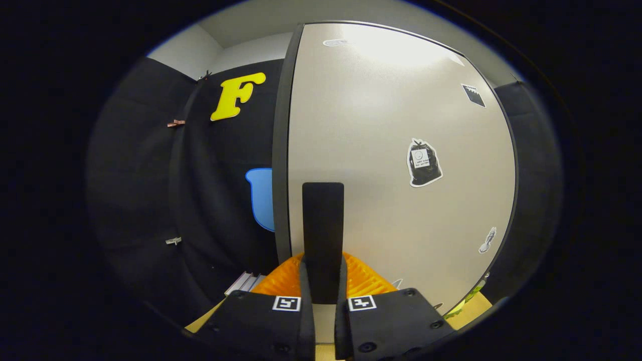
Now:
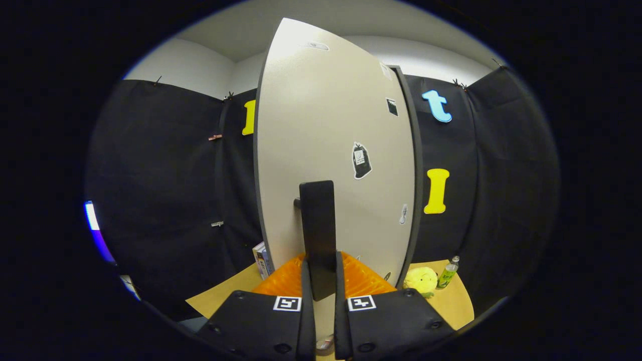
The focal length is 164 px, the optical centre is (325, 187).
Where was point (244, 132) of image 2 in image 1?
[213, 117]
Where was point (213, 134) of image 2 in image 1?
[174, 119]
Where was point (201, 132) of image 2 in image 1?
[161, 116]
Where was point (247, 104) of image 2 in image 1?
[224, 83]
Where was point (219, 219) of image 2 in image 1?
[175, 234]
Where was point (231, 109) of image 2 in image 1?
[203, 90]
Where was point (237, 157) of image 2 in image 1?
[199, 150]
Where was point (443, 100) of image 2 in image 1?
hidden
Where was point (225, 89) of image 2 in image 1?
[203, 70]
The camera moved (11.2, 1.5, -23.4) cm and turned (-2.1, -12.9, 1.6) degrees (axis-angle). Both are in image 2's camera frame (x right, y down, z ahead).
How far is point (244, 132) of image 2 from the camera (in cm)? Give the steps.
Match in image 1: (213, 117)
Lens distortion: too large to triangulate
Depth by eye ≈ 89.7 cm
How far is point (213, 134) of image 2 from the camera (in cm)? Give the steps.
Match in image 1: (174, 119)
Lens distortion: too large to triangulate
Depth by eye ≈ 87.8 cm
